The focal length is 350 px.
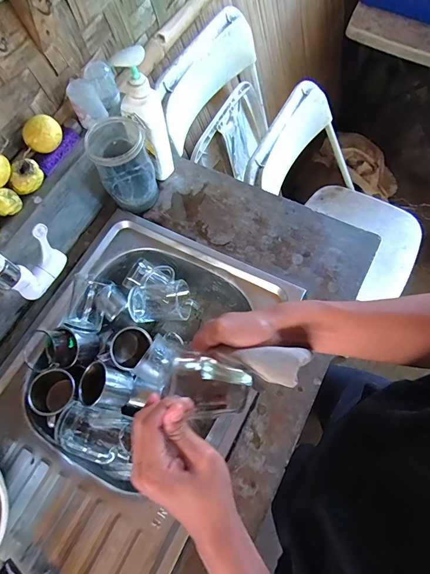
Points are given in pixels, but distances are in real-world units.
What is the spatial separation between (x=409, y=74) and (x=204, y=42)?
1303mm

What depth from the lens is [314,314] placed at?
38.0cm

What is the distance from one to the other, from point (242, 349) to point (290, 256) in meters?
0.32

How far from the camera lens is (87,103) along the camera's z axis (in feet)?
1.97

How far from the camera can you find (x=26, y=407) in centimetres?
56.1

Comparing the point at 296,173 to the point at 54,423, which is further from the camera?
the point at 296,173

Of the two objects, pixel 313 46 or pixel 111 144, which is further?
pixel 313 46

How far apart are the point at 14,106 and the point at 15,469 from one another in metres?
0.57

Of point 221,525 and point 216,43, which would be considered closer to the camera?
point 221,525

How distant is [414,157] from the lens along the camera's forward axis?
5.526ft

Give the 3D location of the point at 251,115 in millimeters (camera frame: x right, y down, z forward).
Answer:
(111, -517, 1057)

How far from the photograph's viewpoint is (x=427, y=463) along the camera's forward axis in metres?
0.30

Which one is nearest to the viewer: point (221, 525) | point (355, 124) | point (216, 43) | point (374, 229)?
point (221, 525)

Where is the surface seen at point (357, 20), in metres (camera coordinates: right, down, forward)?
(0.523, -0.975, 1.283)

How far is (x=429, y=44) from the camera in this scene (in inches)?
48.94

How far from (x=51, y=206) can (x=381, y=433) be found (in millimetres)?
589

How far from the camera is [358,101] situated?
1.67 metres

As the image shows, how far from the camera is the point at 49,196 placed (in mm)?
595

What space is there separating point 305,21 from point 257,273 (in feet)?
3.92

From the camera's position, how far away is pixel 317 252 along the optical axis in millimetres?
641

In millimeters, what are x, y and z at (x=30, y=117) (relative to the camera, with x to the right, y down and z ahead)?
(-305, -281, 580)

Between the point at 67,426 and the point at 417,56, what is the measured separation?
1570 millimetres

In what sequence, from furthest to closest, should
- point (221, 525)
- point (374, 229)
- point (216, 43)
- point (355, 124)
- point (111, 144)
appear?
1. point (355, 124)
2. point (374, 229)
3. point (216, 43)
4. point (111, 144)
5. point (221, 525)
